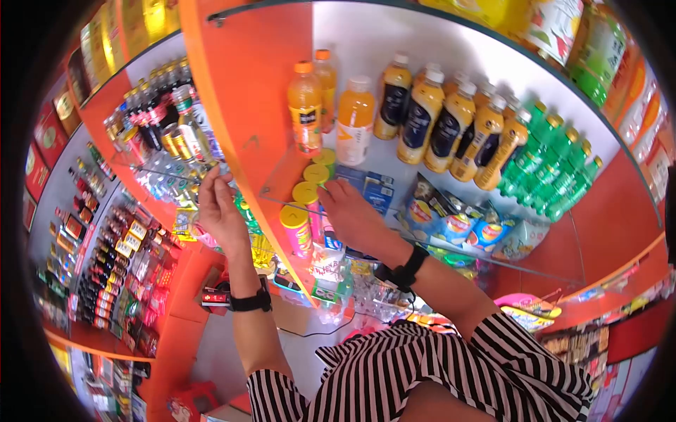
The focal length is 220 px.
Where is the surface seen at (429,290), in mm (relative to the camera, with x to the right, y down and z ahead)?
(112, 110, 292)

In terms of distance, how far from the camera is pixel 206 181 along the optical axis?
246 millimetres

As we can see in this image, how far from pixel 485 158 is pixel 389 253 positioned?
306mm

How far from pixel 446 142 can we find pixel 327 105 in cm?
27.1

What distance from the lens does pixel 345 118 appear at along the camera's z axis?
35.7cm

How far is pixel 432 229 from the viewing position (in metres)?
0.64

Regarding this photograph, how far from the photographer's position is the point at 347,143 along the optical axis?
394mm

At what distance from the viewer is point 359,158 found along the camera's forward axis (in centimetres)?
42.4

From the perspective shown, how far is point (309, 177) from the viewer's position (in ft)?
1.85

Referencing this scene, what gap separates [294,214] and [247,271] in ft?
0.81

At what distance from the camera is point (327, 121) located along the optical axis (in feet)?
1.52

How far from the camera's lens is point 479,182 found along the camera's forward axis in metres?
0.44

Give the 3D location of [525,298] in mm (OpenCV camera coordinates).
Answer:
(550, 267, 492)

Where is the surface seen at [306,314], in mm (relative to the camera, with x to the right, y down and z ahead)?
(-407, 855, 1711)

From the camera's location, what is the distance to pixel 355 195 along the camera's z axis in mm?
365

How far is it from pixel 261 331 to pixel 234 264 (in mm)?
104

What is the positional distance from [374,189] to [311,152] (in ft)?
0.88

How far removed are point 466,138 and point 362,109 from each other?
0.22 metres
